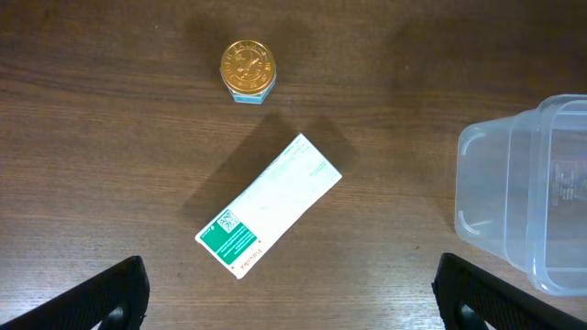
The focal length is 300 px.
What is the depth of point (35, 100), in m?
0.248
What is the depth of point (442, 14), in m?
0.288
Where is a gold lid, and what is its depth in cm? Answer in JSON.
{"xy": [248, 64], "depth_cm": 21.7}
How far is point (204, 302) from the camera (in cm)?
26.7
